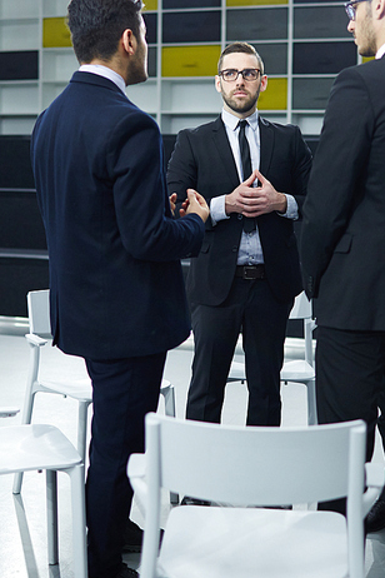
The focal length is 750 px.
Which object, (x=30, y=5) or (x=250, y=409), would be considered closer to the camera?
(x=250, y=409)

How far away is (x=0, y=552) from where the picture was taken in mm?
2356

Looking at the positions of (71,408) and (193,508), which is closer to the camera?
(193,508)

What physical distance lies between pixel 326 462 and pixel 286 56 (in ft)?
22.5

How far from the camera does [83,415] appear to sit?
106 inches

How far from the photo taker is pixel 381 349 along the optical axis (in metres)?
1.78

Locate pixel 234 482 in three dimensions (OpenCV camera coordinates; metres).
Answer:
(0.07, 0.32, 1.28)

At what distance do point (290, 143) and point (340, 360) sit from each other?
105 cm

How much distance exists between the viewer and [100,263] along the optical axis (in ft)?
6.16

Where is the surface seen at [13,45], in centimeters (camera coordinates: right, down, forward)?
(-209, -283, 867)

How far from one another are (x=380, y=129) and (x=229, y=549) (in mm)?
943

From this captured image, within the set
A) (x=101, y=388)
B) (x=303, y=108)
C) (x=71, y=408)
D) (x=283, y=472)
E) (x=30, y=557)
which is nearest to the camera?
(x=283, y=472)

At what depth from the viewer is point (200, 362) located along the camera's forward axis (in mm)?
2504

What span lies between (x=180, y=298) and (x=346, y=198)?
0.54 meters

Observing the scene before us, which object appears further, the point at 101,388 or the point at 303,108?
the point at 303,108

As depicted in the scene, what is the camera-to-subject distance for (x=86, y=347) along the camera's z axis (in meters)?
1.90

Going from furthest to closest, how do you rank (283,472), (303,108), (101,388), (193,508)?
(303,108) > (101,388) > (193,508) > (283,472)

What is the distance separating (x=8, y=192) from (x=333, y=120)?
501 centimetres

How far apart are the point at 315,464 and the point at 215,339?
1.22m

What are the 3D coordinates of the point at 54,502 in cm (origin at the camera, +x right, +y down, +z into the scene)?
(-40, 61, 221)

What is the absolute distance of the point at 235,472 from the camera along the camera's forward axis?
1.27 meters

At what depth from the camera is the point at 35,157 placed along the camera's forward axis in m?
1.96

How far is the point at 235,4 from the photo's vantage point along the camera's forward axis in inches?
301
